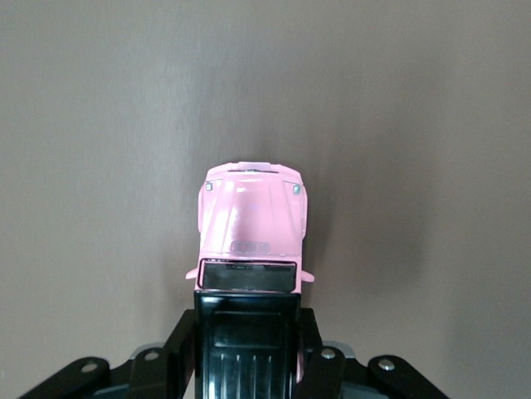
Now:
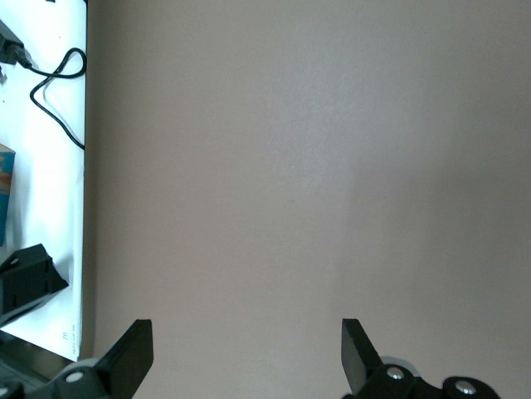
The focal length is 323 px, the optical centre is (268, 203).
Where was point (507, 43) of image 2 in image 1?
[404, 102]
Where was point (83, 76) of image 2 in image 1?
out of view
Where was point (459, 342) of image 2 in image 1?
out of view
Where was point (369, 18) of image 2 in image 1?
[124, 33]
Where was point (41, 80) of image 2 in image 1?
out of view
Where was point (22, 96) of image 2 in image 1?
out of view
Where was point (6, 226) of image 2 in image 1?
out of view
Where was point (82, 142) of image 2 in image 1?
out of view
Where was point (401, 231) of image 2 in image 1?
out of view
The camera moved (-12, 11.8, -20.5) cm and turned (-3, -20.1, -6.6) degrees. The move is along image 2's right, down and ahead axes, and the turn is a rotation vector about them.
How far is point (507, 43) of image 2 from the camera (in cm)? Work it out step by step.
Match in image 1: (404, 102)
Lens distortion: small
Corrected for the turn = (404, 102) rotated by (3, 20.1, 6.6) degrees = (590, 82)
Shift in x = 590 - 507 = 83 px
Pixels from centre = 590 - 268 = 322 px
Depth = (focal length * move right - pixels from centre * move ahead) / shift = (323 * (-12) - 322 * (-20.5)) / 83 = (-3876 - (-6601)) / 83 = 2725 / 83 = 32.8 cm
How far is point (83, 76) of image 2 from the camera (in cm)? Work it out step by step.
Match in image 1: out of view, so can't triangulate
Estimated depth ≈ 52.3 cm
